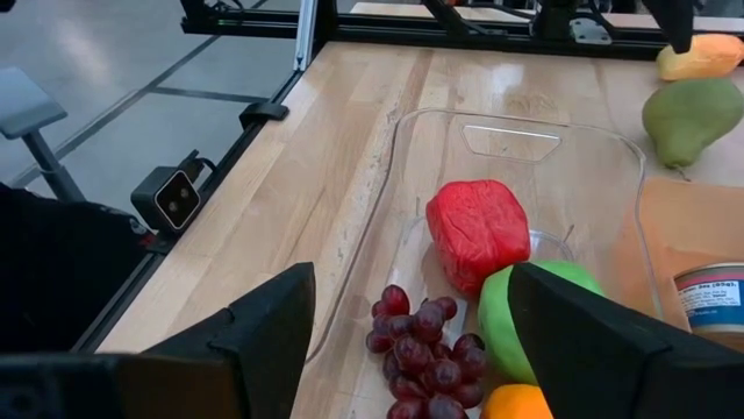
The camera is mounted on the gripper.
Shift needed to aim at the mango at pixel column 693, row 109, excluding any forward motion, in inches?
right: 11.6, up: 0.8
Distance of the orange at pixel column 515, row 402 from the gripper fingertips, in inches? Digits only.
5.0
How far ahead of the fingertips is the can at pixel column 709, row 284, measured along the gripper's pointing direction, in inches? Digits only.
3.6
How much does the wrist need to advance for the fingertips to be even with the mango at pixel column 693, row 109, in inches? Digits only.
10.8
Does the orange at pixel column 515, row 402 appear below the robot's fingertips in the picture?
yes
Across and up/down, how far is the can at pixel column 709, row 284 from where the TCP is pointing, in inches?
right: 7.2, down: 2.4
